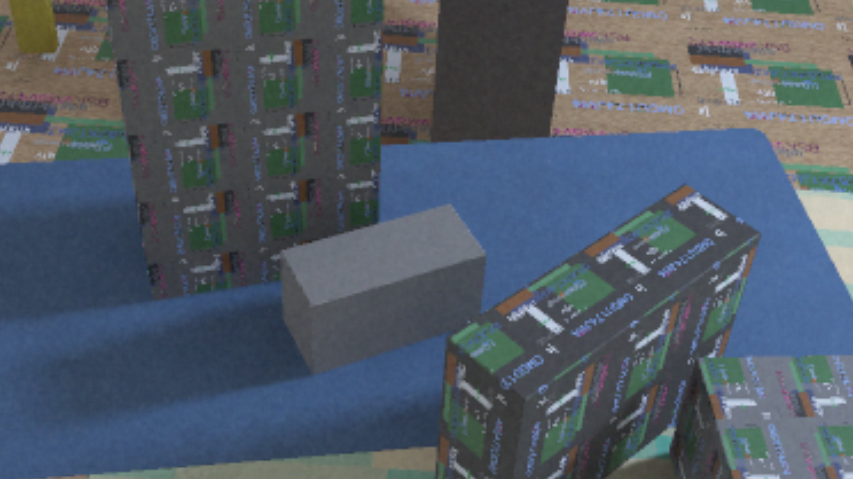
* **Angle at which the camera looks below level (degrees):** 43
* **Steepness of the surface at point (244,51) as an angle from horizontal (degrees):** 90
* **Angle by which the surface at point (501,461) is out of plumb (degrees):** 0
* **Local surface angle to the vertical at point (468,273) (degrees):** 1
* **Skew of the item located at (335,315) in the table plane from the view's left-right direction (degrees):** 25
